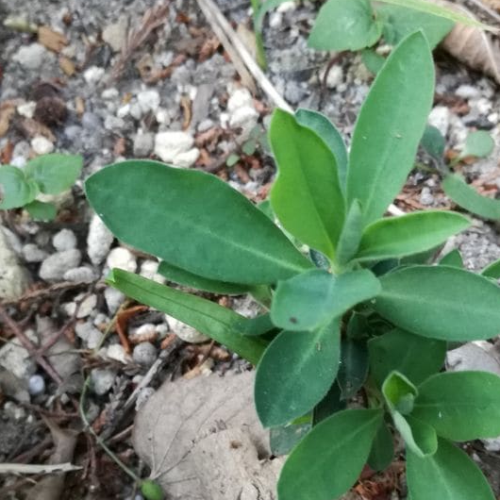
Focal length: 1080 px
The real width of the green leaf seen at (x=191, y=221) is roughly 0.021 m.
